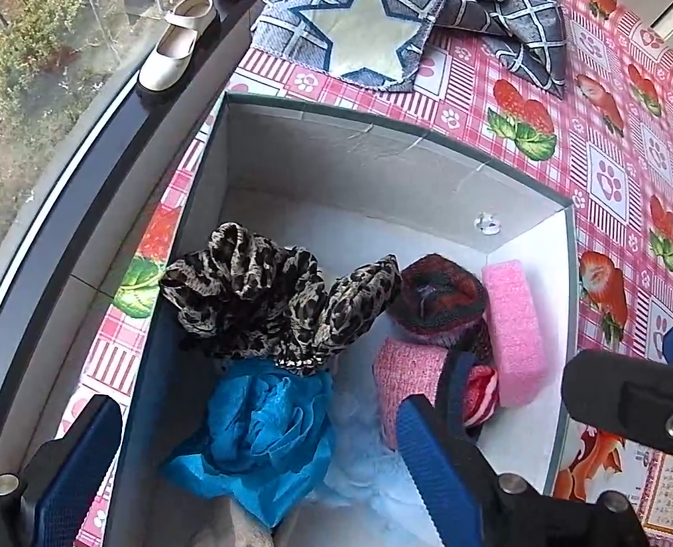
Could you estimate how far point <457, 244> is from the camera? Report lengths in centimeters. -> 28.8
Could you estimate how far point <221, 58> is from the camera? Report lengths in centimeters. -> 71.9
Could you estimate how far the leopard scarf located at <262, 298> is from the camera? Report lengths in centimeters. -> 17.3
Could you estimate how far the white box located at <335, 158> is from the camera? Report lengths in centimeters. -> 22.3
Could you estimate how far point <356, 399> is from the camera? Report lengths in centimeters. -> 21.8
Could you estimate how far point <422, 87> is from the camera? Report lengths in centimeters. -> 32.5
